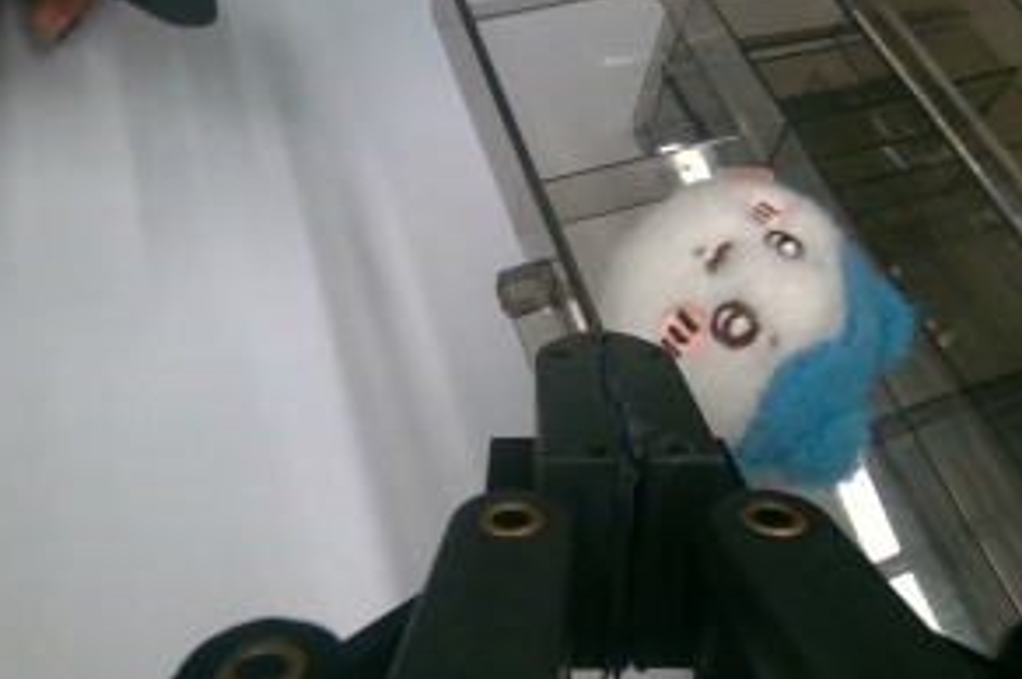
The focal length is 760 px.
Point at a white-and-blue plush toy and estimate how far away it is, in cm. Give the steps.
Pixel: (740, 281)
Opposite edges: (657, 208), (867, 428)
Apparent span = √((867 - 657)² + (428 - 208)²) = 304 px
Real span ≈ 5.7 cm
Depth = focal length · real span / apparent span = 760 · 5.7 / 304 = 14.2 cm
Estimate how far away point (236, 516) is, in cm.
20.6
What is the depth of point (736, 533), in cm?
6.9
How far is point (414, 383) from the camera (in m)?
0.23
